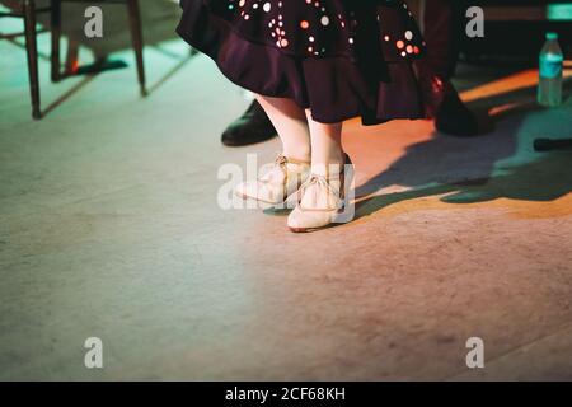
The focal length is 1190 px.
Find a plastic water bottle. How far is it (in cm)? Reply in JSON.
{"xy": [551, 73], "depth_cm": 352.8}
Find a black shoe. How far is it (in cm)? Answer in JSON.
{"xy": [249, 127], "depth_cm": 331.1}
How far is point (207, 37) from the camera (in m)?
2.634
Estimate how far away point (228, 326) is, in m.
2.325
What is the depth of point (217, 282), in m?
2.478
